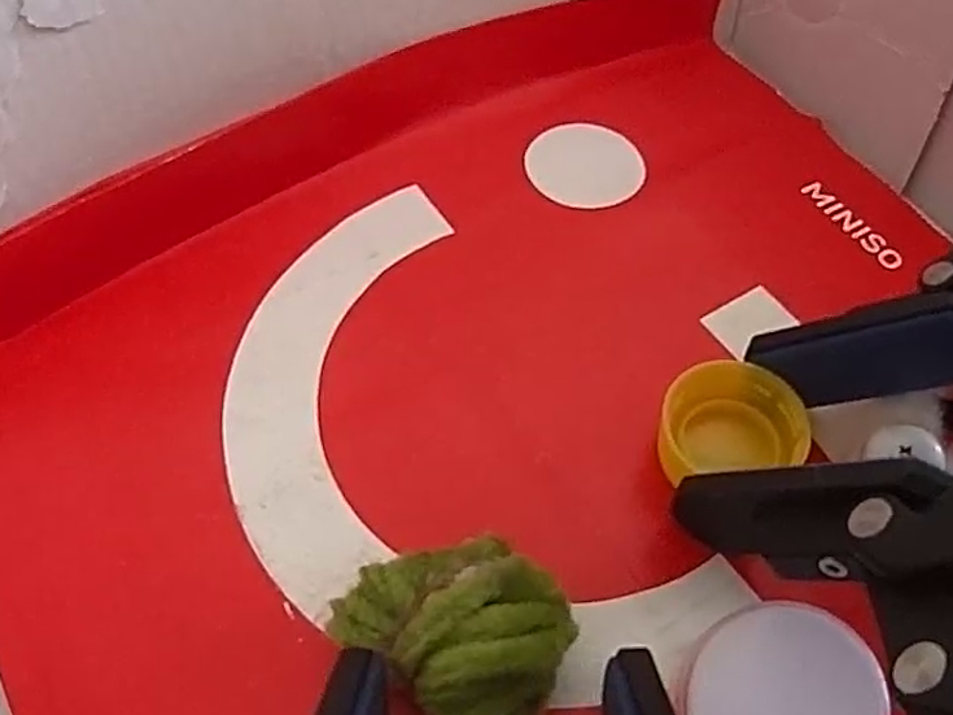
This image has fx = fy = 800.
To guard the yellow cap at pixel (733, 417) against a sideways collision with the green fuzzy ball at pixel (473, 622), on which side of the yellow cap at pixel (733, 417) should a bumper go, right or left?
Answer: Left
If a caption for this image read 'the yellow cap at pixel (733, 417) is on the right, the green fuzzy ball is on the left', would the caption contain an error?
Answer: No
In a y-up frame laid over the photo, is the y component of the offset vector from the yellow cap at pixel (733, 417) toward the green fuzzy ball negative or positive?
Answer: Negative
